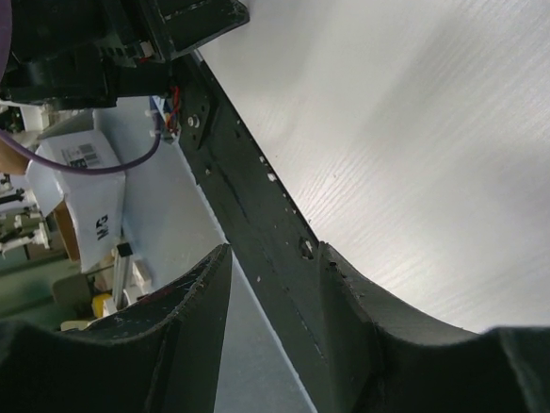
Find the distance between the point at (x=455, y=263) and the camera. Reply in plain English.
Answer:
Around 190 mm.
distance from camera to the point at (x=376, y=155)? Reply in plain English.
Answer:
Estimated at 215 mm.
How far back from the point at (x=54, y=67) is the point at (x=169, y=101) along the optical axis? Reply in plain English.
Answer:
Just about 124 mm.
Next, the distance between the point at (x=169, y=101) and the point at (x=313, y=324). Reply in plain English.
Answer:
Just about 297 mm.
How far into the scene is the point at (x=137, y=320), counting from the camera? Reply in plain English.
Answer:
Looks like 76 mm.
